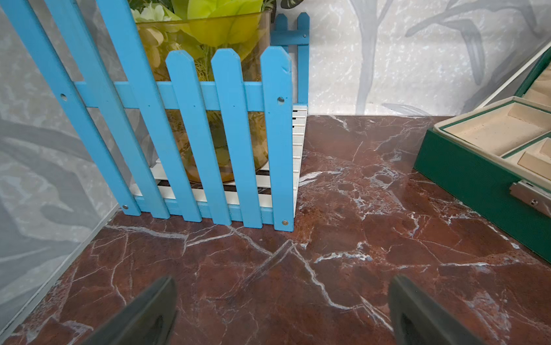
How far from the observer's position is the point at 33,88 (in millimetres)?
251

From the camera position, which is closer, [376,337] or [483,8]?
[376,337]

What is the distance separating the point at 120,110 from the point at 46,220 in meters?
0.191

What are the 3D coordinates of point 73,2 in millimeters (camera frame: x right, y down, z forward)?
(-138, -110, 149)

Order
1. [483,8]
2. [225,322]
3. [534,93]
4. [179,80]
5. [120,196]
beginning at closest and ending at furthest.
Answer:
[179,80]
[225,322]
[120,196]
[534,93]
[483,8]

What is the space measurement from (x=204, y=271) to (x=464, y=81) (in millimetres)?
526

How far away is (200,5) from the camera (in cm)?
18.1

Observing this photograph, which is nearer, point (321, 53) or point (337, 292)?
point (337, 292)

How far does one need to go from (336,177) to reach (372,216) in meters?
0.071

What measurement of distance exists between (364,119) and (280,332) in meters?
0.356

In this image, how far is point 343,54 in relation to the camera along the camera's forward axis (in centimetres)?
40.8

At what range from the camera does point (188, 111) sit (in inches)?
7.09

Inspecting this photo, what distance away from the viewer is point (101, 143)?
0.219m

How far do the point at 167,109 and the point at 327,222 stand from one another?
19.4 centimetres

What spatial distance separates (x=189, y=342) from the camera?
0.178m

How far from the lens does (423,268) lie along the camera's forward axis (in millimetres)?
205

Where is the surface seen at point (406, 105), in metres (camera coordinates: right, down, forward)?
(0.270, -0.130, 0.442)

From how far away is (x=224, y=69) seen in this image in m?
0.155

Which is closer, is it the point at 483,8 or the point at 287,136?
the point at 287,136

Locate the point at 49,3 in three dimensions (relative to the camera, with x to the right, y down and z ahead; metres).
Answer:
(-0.154, -0.108, 0.149)

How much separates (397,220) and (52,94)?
428 millimetres

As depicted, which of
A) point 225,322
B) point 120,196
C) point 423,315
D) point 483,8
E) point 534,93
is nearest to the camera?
point 423,315

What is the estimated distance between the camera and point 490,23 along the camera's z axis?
1.139ft
